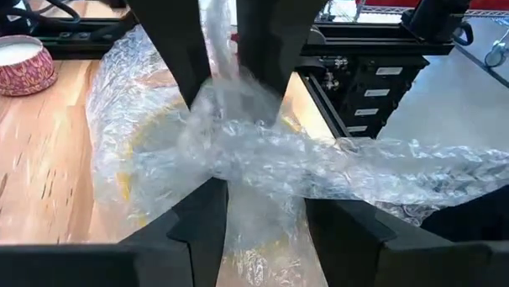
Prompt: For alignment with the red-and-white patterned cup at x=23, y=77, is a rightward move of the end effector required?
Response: no

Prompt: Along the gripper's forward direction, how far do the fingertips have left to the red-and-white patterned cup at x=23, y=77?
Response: Around 17 centimetres to go.

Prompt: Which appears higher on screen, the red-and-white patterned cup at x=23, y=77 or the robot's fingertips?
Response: In the picture, the red-and-white patterned cup at x=23, y=77 appears higher than the robot's fingertips.

